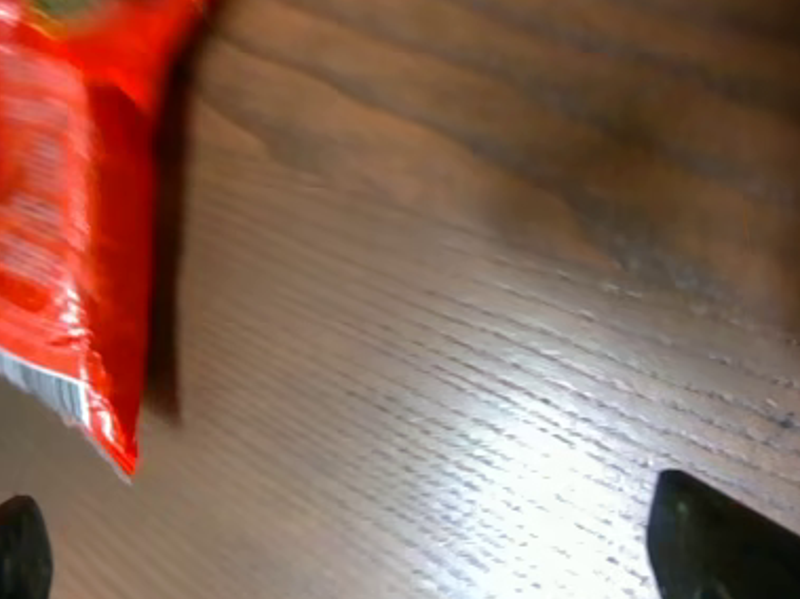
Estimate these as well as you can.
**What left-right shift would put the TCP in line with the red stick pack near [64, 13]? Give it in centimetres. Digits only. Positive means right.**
-6.7

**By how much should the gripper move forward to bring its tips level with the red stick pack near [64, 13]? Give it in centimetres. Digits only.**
11.0

